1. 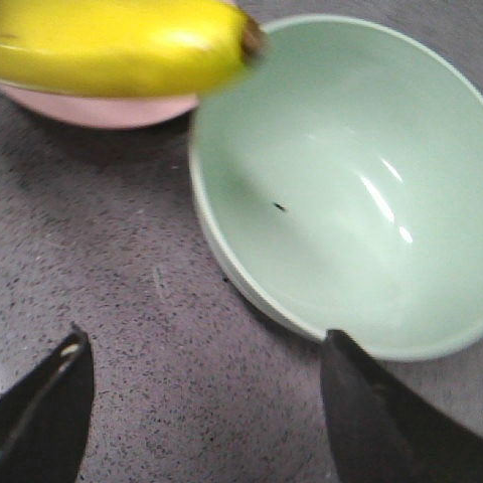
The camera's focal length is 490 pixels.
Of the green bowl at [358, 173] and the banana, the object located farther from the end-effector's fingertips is the green bowl.
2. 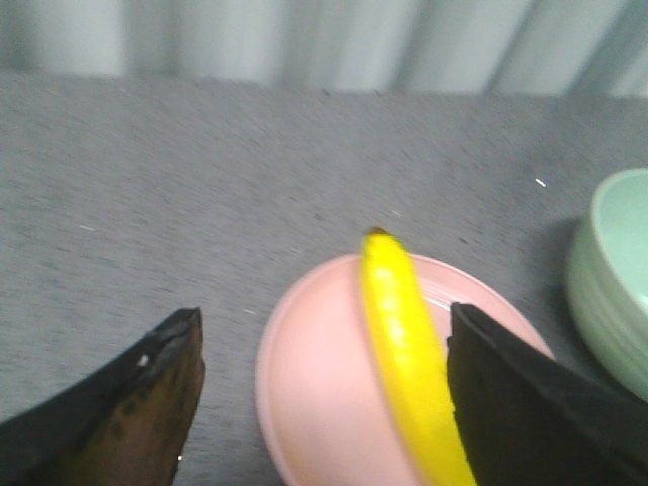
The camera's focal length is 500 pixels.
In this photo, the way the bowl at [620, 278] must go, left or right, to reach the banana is left.
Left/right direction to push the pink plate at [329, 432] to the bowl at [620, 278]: right.
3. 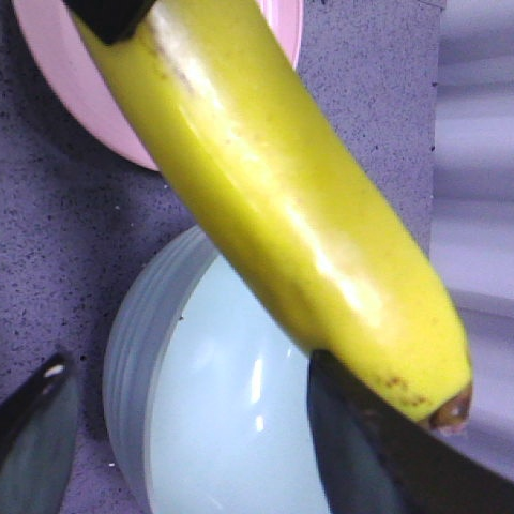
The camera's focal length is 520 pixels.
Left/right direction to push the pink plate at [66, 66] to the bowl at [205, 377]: right.
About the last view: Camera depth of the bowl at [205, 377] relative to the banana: farther.
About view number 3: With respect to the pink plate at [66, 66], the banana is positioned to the right in the frame.
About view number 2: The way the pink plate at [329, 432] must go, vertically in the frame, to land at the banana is up.
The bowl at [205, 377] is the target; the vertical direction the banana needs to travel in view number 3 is down.
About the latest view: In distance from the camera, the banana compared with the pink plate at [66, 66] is closer.
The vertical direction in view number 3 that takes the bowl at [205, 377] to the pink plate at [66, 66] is up.
